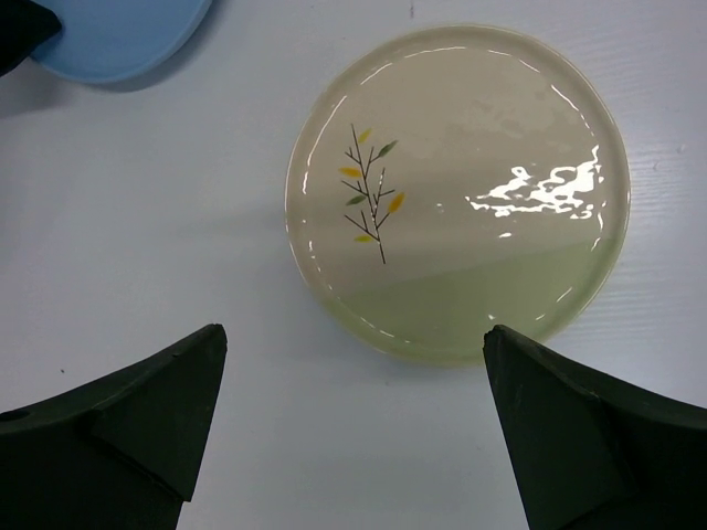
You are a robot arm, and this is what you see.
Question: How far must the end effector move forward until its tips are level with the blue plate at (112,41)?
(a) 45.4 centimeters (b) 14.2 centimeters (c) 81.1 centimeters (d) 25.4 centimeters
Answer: d

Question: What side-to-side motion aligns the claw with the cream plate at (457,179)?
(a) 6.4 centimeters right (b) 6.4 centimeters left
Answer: a

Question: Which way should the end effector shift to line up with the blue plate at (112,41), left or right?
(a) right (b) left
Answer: b

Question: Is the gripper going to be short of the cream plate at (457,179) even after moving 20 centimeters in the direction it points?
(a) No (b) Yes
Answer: a

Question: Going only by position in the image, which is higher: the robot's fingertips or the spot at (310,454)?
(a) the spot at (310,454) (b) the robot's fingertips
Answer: b

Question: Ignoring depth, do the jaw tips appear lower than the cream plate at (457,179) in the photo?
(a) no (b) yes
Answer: b

